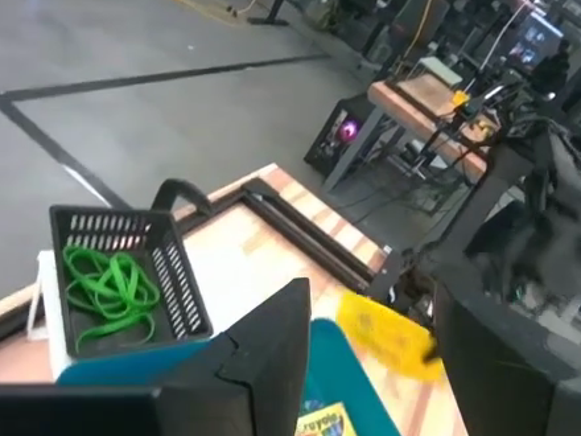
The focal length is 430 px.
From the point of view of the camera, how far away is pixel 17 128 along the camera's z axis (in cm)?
196.1

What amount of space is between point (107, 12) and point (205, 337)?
11.155ft

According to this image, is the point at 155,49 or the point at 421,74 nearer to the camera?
the point at 421,74

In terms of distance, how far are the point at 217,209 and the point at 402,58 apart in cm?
407.2

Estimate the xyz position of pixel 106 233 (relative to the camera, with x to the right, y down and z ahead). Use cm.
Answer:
(-18.2, 1.5, 44.9)

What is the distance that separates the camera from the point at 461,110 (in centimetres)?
209.4

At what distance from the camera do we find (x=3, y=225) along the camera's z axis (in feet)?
5.205

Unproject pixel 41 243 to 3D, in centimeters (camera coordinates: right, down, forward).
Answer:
(-86.6, 9.1, 159.5)

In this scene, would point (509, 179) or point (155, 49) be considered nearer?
point (509, 179)

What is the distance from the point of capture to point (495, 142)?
673 mm

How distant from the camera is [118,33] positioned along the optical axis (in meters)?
3.004

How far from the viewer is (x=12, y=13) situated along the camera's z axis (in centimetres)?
259.9

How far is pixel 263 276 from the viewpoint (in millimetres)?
738

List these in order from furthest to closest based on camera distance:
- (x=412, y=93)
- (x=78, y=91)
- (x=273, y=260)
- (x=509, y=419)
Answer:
(x=78, y=91) → (x=412, y=93) → (x=273, y=260) → (x=509, y=419)

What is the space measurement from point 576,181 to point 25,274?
1.586 metres

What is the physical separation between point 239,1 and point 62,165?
3.478 m

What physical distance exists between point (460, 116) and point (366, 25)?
3.254 m

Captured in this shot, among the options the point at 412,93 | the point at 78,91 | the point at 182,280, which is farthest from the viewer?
the point at 78,91

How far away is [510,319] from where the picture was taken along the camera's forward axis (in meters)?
0.076

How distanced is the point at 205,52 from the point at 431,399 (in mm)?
3271

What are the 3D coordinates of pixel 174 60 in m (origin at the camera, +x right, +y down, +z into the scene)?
(-0.799, -1.106, 3.096)

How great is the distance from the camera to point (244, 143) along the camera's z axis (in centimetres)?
270.8

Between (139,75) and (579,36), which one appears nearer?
(139,75)
